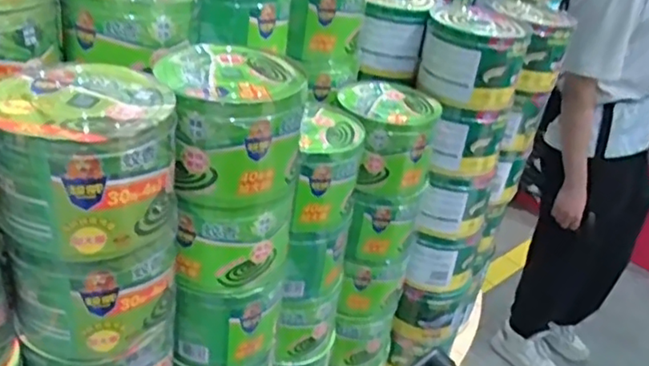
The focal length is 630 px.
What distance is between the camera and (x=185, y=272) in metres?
0.599

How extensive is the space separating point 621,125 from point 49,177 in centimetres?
165.8

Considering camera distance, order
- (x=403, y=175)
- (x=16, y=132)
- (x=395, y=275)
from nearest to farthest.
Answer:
1. (x=16, y=132)
2. (x=403, y=175)
3. (x=395, y=275)

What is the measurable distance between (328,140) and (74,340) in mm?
338

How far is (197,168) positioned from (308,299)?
0.312 meters

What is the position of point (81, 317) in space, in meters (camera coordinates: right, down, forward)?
(-0.192, 0.106, 0.496)

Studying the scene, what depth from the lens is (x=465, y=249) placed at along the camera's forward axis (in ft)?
3.223

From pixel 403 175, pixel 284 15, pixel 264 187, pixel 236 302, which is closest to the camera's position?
pixel 264 187

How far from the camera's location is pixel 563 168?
1794 mm

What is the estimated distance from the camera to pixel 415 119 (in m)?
0.797

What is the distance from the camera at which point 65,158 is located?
1.367ft

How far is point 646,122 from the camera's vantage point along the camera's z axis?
5.843 feet

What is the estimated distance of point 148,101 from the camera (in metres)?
0.483

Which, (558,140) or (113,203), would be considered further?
(558,140)

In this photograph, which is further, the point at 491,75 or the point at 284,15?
the point at 491,75

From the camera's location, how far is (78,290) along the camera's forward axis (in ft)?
1.579

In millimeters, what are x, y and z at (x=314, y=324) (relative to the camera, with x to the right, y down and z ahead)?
(-13, 183, 816)

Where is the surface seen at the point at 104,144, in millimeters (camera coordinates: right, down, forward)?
(-148, -26, 423)

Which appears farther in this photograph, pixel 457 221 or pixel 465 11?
pixel 457 221

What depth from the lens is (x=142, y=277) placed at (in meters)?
0.506

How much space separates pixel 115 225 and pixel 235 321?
211 mm

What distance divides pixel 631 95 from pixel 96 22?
1495 millimetres

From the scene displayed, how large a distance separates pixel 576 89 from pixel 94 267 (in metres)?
1.453
